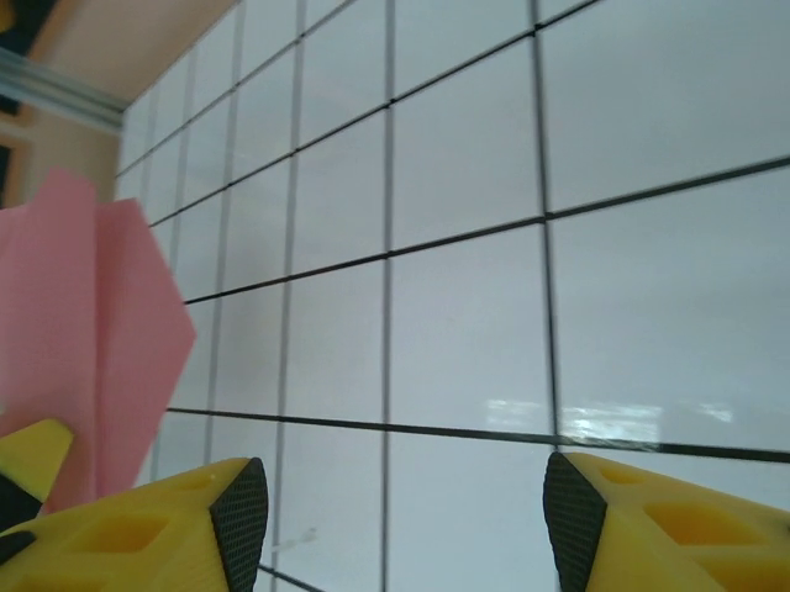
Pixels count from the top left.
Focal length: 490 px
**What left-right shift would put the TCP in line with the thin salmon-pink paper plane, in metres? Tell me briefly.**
0.159 m to the left, roughly.

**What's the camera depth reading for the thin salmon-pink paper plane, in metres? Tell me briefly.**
Close to 0.254 m.

